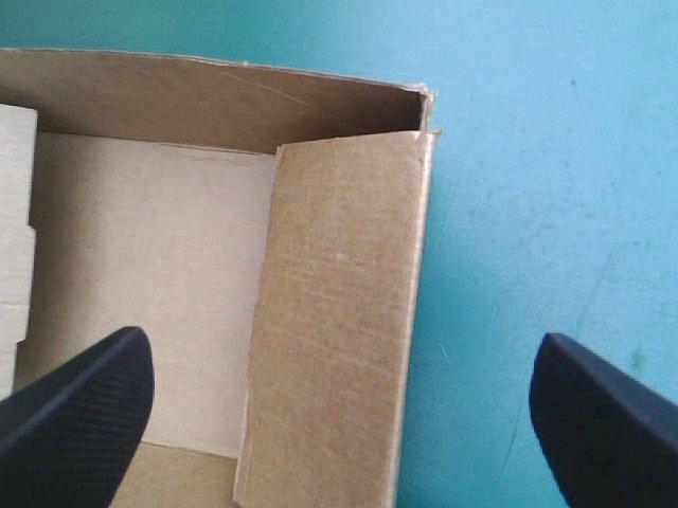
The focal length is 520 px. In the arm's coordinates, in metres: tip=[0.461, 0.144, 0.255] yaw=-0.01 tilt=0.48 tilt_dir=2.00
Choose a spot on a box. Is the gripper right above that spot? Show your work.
Box: pixel (231, 209)
Spot straight below the gripper: (379, 333)
Error right in the image ≈ -0.103 m
Error up in the image ≈ 0.056 m
Image right, in the arm's axes = (cos(yaw), sin(yaw)) = (cos(-0.01), sin(-0.01)) = (1.000, -0.010)
Image up, in the arm's axes = (-sin(yaw), cos(yaw)) = (0.010, 1.000)
Move = error right × image right + error up × image up = -0.103 × (1.000, -0.010) + 0.056 × (0.010, 1.000) = (-0.102, 0.057) m
New position = tip + move = (0.461, 0.144) + (-0.102, 0.057) = (0.359, 0.201) m
Length of the move = √((-0.102)² + 0.057²) = 0.117 m
Lined up (within 0.02 m)? 0.117 ≥ 0.02, so no
